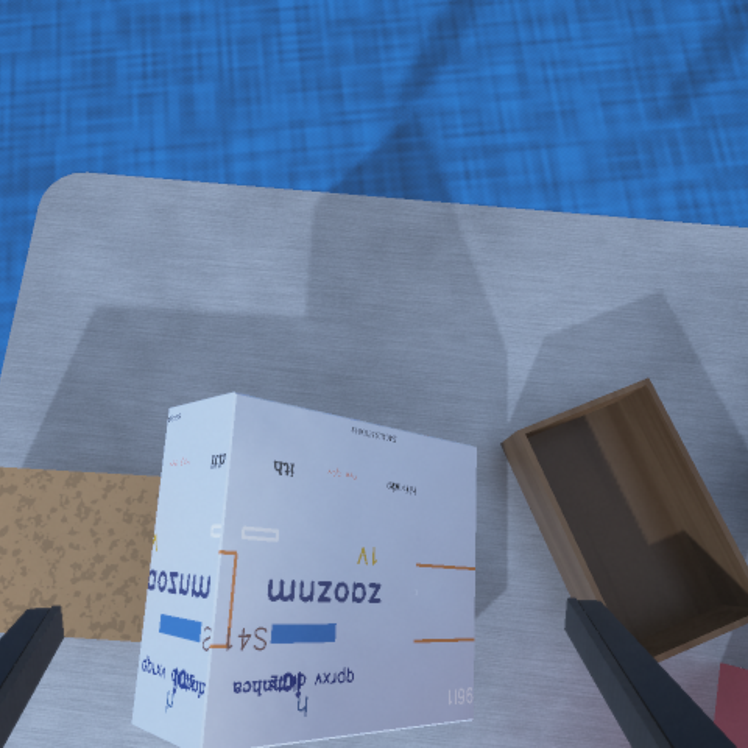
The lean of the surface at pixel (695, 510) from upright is 0°.
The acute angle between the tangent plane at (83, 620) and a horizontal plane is 0°.
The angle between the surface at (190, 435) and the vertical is 41°.
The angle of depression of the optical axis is 75°.
